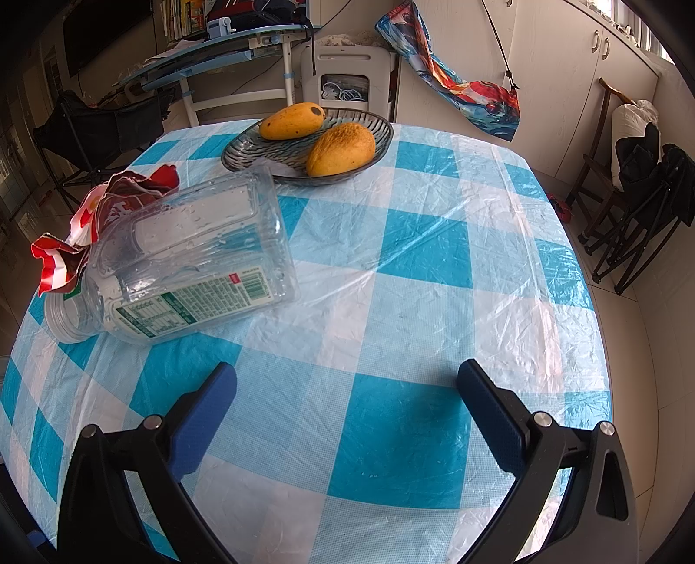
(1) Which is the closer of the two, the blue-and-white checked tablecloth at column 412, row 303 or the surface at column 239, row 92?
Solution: The blue-and-white checked tablecloth at column 412, row 303
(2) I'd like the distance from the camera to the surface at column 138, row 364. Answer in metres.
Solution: 0.107 m
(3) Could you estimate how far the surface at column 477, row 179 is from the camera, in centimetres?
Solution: 18.9 cm
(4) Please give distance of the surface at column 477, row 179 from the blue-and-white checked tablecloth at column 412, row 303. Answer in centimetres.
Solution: 13.9 cm
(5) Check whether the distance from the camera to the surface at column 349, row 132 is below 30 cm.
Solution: Yes
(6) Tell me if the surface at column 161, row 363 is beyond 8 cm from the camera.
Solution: Yes
